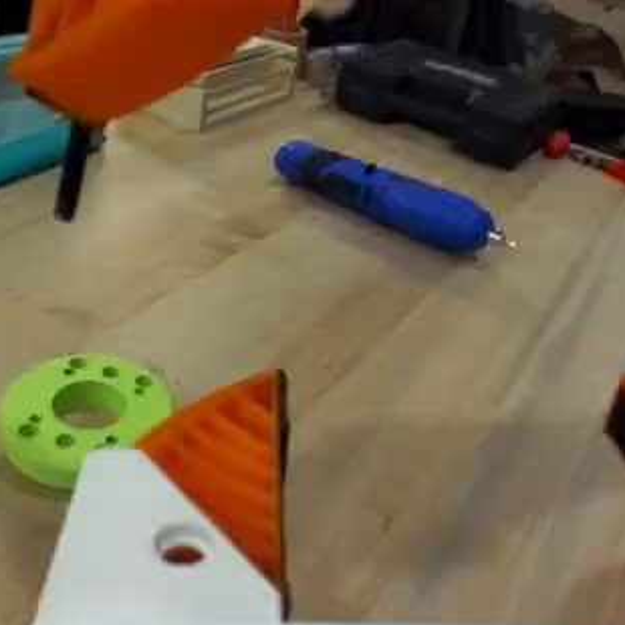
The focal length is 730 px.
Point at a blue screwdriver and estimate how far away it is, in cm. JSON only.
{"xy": [434, 216], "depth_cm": 61.3}
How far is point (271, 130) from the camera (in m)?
0.794
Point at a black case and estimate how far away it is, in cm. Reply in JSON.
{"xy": [434, 89], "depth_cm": 82.3}
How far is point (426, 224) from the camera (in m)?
0.617
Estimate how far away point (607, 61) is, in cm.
138.6
